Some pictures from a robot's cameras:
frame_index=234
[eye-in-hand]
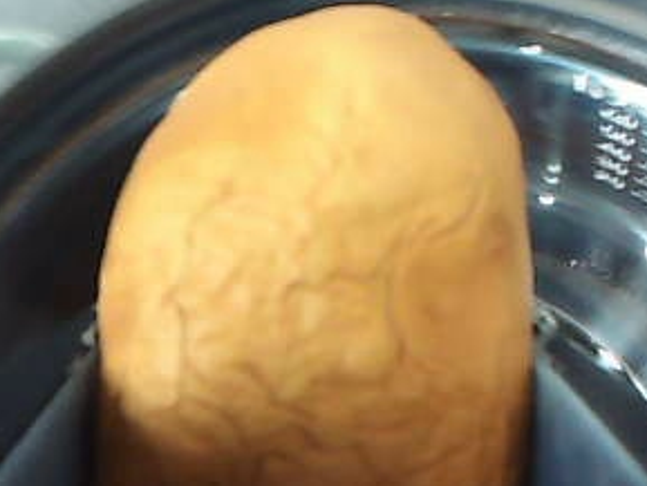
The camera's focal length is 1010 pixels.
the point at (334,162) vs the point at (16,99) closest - The point at (334,162).
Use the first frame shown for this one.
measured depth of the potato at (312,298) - 9.7 centimetres.
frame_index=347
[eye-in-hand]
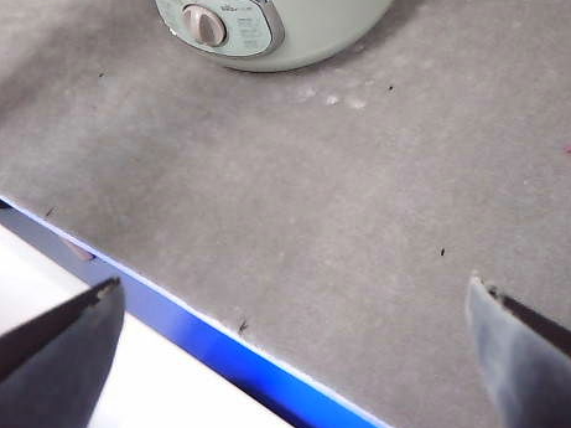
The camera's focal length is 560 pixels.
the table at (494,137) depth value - 45.3 centimetres.
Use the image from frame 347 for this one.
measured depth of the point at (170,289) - 45.2 centimetres.
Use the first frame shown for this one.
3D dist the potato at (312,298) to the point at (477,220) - 2.1 centimetres.
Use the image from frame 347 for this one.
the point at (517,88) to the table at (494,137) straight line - 5.3 centimetres.
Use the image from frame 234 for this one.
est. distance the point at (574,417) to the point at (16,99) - 15.7 centimetres.
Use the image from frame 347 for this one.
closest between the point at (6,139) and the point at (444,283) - The point at (444,283).
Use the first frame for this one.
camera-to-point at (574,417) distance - 10.8 centimetres.
